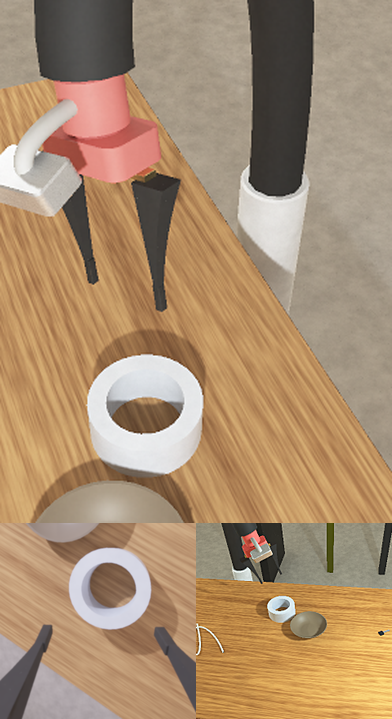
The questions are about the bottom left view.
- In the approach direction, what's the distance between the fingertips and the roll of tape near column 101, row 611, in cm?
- About 15.2 centimetres along the axis.
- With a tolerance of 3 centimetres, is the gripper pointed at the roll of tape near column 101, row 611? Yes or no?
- no
